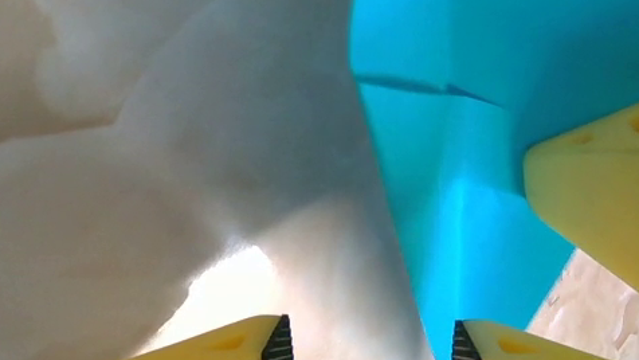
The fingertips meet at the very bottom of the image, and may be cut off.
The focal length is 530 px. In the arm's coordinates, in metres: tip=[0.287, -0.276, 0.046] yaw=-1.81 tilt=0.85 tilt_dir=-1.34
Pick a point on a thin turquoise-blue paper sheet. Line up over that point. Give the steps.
Thin turquoise-blue paper sheet: pixel (528, 12)
Where the gripper would land: (268, 295)
Gap right in the image ~ 0.029 m
Gap up in the image ~ 0.059 m
Image right, in the arm's axes = (cos(yaw), sin(yaw)) = (cos(-1.81), sin(-1.81)) = (-0.237, -0.972)
Image up, in the arm's axes = (-sin(yaw), cos(yaw)) = (0.972, -0.237)
Move = gap right * image right + gap up * image up = 0.029 * (-0.237, -0.972) + 0.059 * (0.972, -0.237) = (0.050, -0.042) m
Target = tip + move = (0.287, -0.276) + (0.050, -0.042) = (0.337, -0.318) m
Distance to move = sqrt(0.050**2 + (-0.042)**2) = 0.065 m
Lined up before moving (within 0.02 m)? 0.065 >= 0.02, so no
